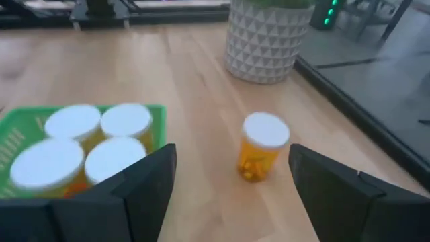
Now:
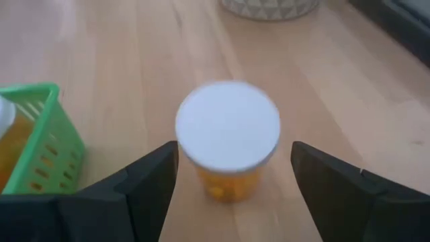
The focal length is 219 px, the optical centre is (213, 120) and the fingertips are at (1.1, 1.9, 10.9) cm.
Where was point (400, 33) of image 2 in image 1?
[330, 97]
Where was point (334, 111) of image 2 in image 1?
[302, 136]
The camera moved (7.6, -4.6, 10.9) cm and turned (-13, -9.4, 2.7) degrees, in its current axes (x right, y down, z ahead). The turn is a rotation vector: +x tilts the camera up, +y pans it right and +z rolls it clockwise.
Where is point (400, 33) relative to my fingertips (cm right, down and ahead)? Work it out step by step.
Match in image 1: (330, 97)
Lens distortion: small, but there's too little parallax to triangulate reliably
Estimated depth ≈ 20.0 cm
Right of the camera ≈ 17.3 cm
Down from the camera ≈ -8.0 cm
Offset = (right, down, depth) - fingertips = (17.3, -8.0, 20.0) - (1.1, 1.9, 10.9) = (16.2, -9.9, 9.1) cm
Would the fingertips close on that exact spot? no
